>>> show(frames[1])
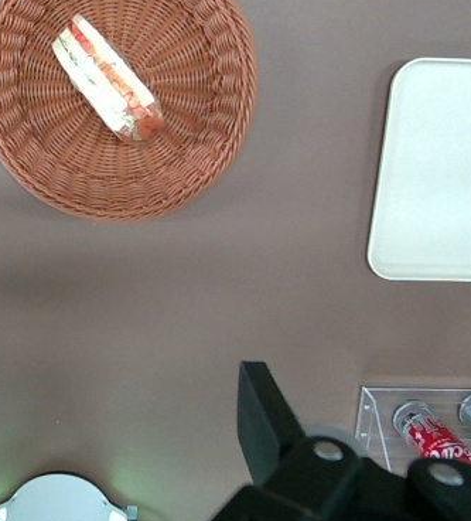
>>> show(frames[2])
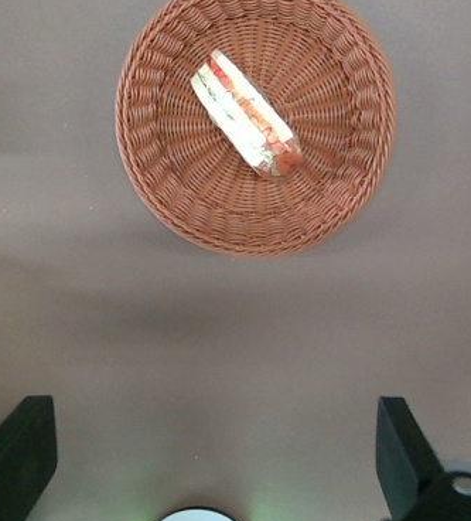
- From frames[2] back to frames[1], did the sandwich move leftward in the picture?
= yes
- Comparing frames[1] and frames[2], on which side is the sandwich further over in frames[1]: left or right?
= left
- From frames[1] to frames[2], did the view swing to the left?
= yes
